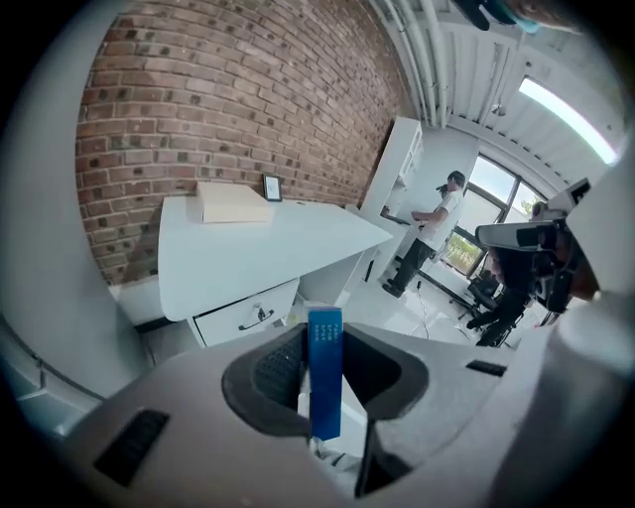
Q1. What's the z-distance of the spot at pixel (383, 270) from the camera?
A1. Approximately 175.4 cm.

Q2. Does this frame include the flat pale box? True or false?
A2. True.

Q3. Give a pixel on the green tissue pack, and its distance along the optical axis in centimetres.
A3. This image doesn't seem to have a green tissue pack in it.

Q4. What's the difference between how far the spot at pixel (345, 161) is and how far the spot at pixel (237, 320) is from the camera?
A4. Something like 81.8 cm.

